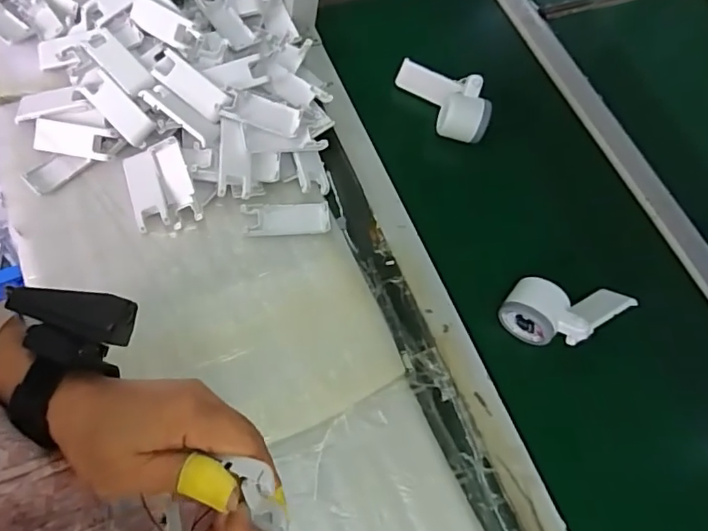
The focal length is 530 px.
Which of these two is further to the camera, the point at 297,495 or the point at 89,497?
the point at 297,495

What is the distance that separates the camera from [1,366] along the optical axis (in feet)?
0.956

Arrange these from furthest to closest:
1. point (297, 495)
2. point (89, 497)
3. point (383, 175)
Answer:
point (383, 175) → point (297, 495) → point (89, 497)

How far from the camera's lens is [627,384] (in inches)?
30.15

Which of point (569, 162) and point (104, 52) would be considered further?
point (569, 162)

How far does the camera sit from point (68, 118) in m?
0.584

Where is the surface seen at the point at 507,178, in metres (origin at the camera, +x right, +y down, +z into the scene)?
(0.212, -0.129, 0.782)

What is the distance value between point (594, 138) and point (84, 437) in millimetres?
738

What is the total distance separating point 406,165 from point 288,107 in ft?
0.745

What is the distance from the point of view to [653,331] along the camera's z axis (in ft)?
2.440

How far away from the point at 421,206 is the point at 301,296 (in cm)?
28.5

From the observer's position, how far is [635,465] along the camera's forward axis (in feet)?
2.441

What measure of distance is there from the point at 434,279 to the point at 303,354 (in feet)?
0.599

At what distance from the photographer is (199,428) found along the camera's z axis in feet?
0.921

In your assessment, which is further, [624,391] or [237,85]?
[624,391]

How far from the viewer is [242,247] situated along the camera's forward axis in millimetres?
601

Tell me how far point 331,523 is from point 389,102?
546mm

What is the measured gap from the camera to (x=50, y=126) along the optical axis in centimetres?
58.2

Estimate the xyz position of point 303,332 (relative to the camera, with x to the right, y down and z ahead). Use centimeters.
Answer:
(-5.8, 7.0, 57.3)

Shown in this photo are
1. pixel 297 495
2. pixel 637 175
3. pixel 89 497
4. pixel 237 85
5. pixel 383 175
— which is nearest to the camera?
pixel 89 497

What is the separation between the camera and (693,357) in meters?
0.727

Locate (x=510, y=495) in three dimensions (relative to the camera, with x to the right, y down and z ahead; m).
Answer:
(0.150, 0.225, 0.577)

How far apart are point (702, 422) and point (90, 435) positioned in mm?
717
